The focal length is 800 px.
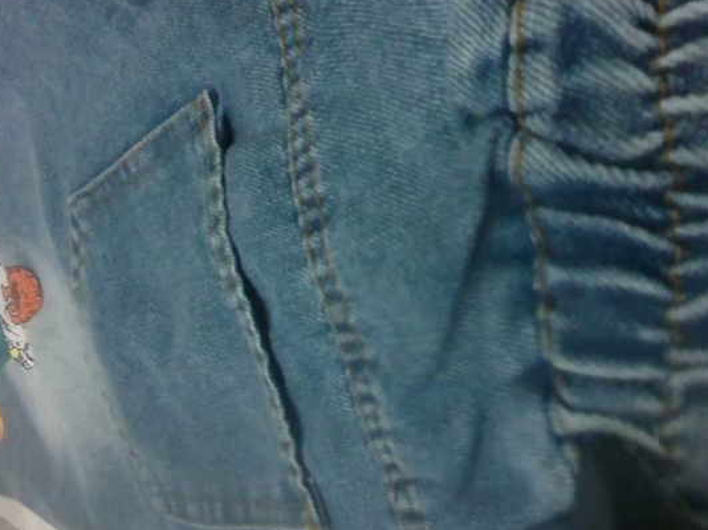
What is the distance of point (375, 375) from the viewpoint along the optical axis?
0.576ft

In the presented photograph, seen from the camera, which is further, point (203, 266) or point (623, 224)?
point (203, 266)

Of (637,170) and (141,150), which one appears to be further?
(141,150)

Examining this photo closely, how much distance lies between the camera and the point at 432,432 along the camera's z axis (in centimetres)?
16.9

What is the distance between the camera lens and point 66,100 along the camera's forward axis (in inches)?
10.46

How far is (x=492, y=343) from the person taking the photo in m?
0.150

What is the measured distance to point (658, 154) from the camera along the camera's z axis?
0.120 meters

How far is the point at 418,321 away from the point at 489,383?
0.061ft

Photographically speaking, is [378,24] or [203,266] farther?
[203,266]

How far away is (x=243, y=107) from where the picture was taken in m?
0.194

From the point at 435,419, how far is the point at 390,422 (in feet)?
0.047

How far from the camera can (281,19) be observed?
0.567ft

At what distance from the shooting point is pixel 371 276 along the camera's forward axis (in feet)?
0.545

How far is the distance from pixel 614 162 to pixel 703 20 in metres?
0.023

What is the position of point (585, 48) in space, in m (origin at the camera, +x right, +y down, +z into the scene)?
(0.035, -0.032, 0.122)

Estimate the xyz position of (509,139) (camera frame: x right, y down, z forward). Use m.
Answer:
(0.026, -0.021, 0.134)

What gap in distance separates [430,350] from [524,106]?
0.054 meters

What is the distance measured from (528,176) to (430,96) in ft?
0.079

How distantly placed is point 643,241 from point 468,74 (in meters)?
0.040

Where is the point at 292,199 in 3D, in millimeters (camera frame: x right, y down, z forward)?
(-14, -15, 181)

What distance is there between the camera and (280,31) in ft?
0.572
